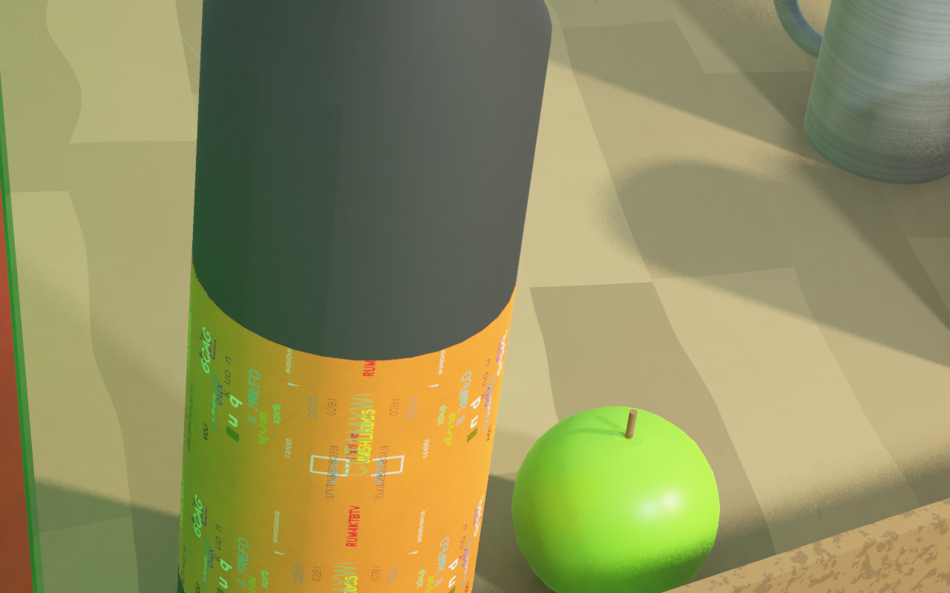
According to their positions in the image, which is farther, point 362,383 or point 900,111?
point 900,111

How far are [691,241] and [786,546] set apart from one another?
169mm

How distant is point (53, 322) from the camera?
2.889 ft

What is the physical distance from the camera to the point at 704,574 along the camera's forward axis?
813 mm

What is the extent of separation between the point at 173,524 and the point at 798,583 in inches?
9.47

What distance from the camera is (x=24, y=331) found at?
0.875 metres

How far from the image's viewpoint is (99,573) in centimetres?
78.5

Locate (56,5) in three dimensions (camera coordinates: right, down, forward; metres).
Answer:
(-0.176, -0.123, 1.046)

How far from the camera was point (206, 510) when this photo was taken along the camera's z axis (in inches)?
27.29

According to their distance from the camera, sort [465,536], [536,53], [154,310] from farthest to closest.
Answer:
[154,310], [465,536], [536,53]

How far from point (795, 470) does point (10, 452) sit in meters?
1.206

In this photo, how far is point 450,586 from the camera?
2.334 feet

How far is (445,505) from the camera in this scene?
0.685m

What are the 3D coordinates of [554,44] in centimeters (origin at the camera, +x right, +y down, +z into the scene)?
(3.4, -10.8, 106.3)

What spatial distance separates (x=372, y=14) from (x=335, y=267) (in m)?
0.069

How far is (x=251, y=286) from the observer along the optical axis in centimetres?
63.4

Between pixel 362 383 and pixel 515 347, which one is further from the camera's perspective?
pixel 515 347

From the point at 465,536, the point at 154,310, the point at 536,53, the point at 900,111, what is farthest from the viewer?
the point at 900,111

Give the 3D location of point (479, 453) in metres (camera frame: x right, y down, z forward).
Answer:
(0.001, 0.043, 0.688)

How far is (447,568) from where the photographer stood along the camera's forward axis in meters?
0.704

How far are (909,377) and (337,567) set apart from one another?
0.302 m

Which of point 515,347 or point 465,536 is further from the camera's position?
point 515,347

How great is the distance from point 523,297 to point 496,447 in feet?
0.282
